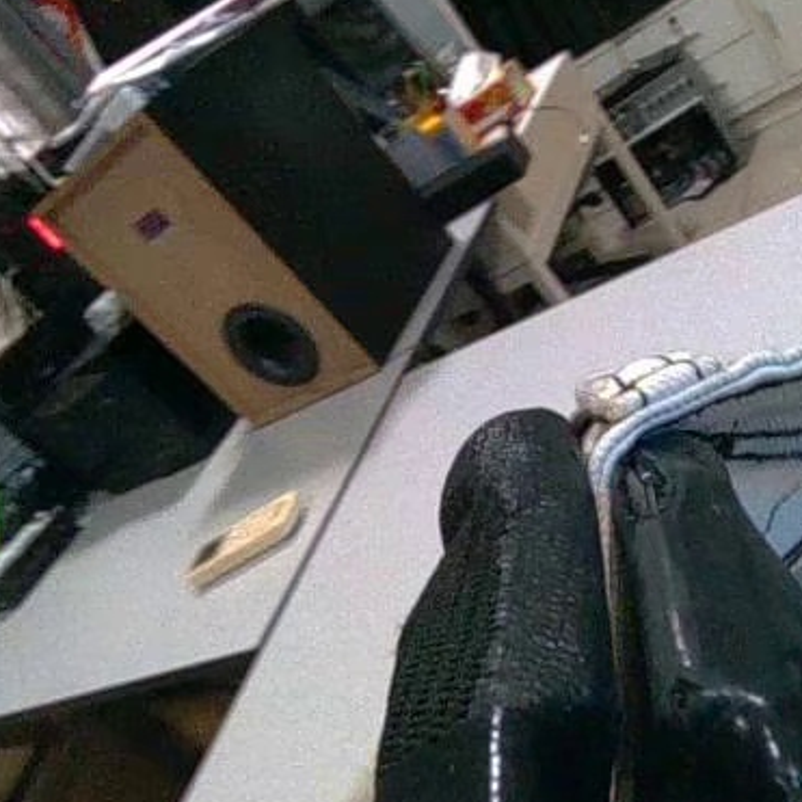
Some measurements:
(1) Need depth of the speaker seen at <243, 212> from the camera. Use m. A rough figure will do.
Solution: The camera sees the speaker seen at <243, 212> at a depth of 0.83 meters.
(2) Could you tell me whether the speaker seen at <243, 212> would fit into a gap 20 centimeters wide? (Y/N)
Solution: N.
